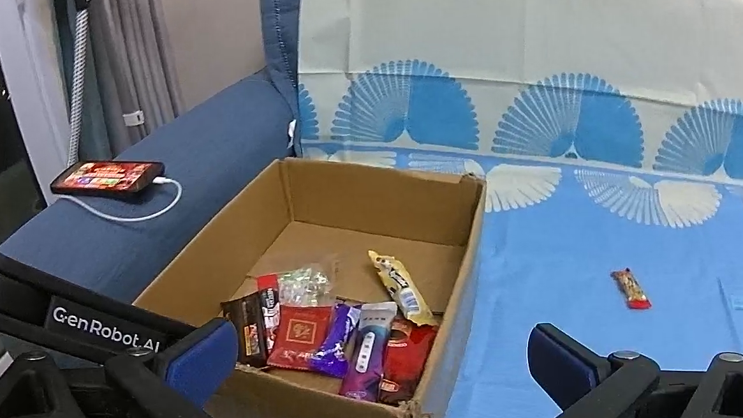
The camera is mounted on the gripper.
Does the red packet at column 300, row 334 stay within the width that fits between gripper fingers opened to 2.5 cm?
no
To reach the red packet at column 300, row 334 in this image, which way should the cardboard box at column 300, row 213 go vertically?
down
